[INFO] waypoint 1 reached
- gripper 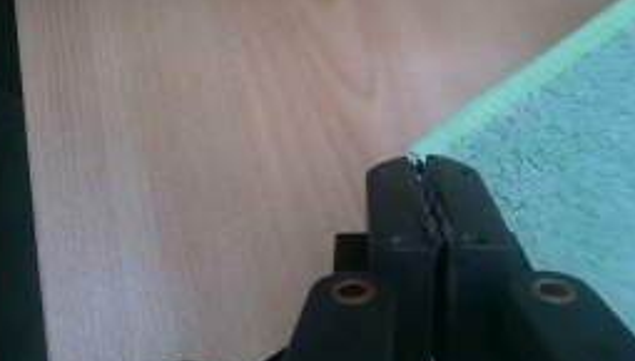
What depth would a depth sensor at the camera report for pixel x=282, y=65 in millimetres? 170
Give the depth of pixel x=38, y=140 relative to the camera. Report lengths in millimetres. 168
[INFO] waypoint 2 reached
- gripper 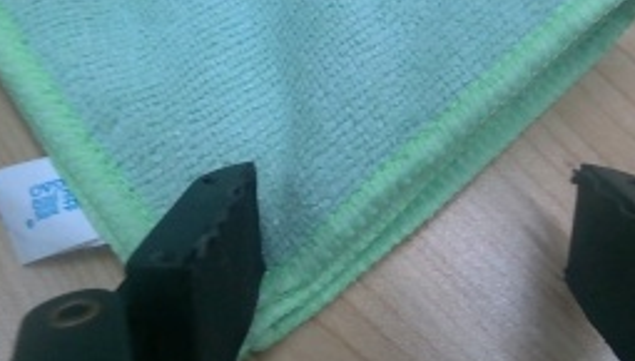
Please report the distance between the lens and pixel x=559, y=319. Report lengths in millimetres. 102
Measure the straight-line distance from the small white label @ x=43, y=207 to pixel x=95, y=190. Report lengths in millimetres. 15
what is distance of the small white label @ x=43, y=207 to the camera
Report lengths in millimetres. 106
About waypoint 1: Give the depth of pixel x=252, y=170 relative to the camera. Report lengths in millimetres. 156
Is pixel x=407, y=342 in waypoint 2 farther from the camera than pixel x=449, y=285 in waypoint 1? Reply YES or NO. YES
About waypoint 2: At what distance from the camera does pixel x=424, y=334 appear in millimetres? 104
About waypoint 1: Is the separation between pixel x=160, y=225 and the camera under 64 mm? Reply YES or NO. NO
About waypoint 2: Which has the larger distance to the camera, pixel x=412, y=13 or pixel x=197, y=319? pixel x=412, y=13
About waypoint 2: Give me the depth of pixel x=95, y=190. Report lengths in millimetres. 99
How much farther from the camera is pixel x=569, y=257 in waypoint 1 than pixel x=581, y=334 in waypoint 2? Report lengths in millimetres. 25
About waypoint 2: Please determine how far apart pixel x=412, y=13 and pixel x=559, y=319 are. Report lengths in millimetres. 68
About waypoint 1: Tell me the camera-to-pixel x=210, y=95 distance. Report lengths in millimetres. 168
